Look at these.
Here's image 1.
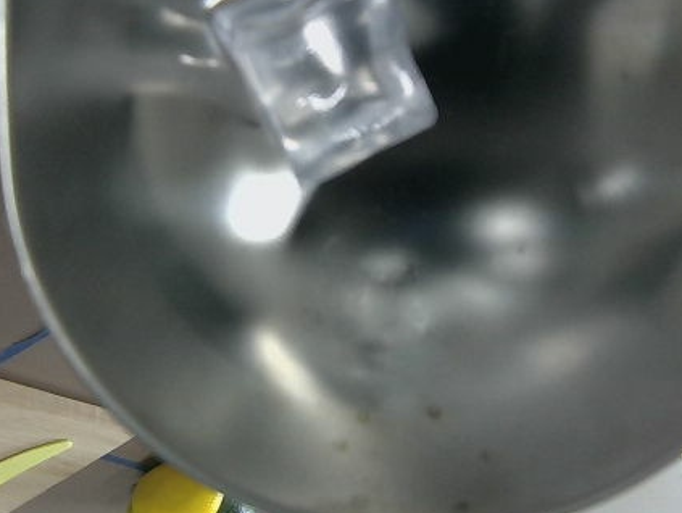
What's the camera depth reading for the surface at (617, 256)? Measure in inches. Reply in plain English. Judging by eye, the surface at (617, 256) is 6.2 inches from the camera.
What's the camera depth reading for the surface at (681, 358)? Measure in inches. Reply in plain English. The distance between the camera and the surface at (681, 358) comes out to 5.5 inches.
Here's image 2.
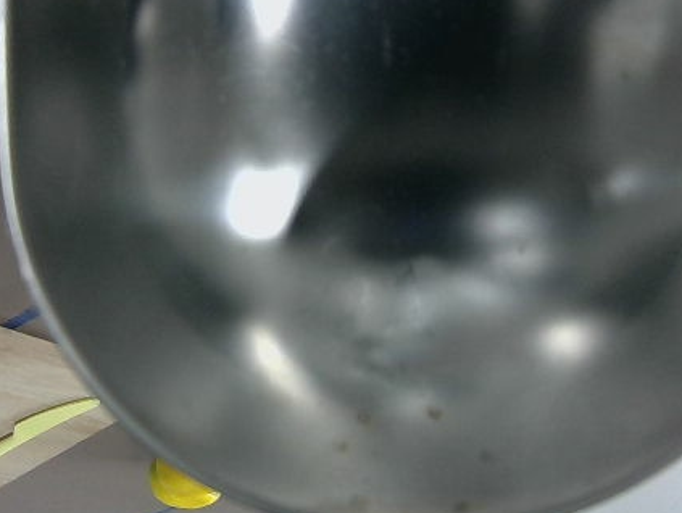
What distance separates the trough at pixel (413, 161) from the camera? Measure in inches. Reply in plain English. The distance between the lens and the trough at pixel (413, 161) is 4.7 inches.
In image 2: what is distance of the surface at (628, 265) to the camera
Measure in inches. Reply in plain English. The distance from the camera to the surface at (628, 265) is 4.6 inches.
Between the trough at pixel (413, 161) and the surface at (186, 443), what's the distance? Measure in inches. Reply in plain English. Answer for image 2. The distance of the trough at pixel (413, 161) from the surface at (186, 443) is about 2.2 inches.
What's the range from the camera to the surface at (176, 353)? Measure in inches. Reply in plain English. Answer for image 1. The picture puts the surface at (176, 353) at a depth of 5.2 inches.
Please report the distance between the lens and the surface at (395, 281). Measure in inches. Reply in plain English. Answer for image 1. Judging by eye, the surface at (395, 281) is 6.3 inches from the camera.
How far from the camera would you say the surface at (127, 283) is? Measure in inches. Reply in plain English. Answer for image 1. The range from the camera to the surface at (127, 283) is 5.3 inches.
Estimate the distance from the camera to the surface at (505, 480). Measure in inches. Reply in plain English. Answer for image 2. Along the camera's viewing axis, the surface at (505, 480) is 4.1 inches out.
